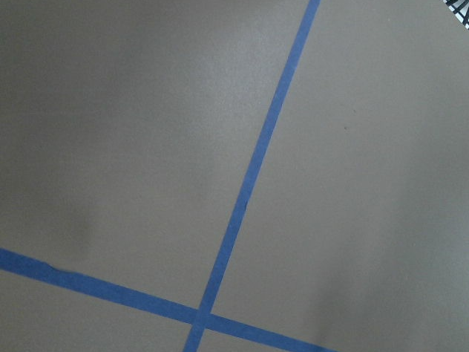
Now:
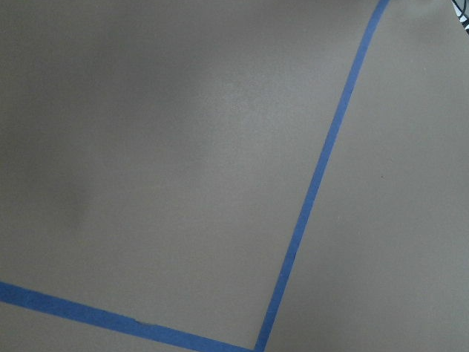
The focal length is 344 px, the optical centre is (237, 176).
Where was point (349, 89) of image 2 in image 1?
[304, 31]
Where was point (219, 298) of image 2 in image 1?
[154, 246]
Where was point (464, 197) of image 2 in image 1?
[438, 159]
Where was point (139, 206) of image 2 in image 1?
[54, 134]
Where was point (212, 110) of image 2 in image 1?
[144, 36]
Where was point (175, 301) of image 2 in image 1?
[100, 247]
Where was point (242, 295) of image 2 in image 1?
[183, 246]
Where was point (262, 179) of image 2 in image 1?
[205, 118]
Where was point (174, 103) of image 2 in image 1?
[98, 24]
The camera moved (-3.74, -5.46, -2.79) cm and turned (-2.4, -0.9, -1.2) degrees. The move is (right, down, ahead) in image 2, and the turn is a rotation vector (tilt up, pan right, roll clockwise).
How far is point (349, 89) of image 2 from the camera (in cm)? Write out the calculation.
In image 1: (304, 31)
Lens distortion: small
Corrected for the turn = (304, 31) rotated by (2.4, 0.9, 1.2) degrees = (314, 15)
Shift in y = 15 - 89 = -74 px
Pixels from centre = 15 - 176 = -161 px
Depth = (focal length * move down - pixels from centre * move ahead) / shift = (344 * (-5.46) - (-161) * (-2.79)) / (-74) = (-1878.24 - 449.19) / (-74) = -2327.43 / (-74) = 31.5 cm
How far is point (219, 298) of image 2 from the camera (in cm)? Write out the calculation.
In image 1: (154, 246)
Lens distortion: small
Corrected for the turn = (154, 246) rotated by (2.4, 0.9, 1.2) degrees = (159, 229)
Shift in y = 229 - 298 = -69 px
Pixels from centre = 229 - 176 = 53 px
Depth = (focal length * move down - pixels from centre * move ahead) / shift = (344 * (-5.46) - 53 * (-2.79)) / (-69) = (-1878.24 - (-147.87)) / (-69) = -1730.37 / (-69) = 25.1 cm
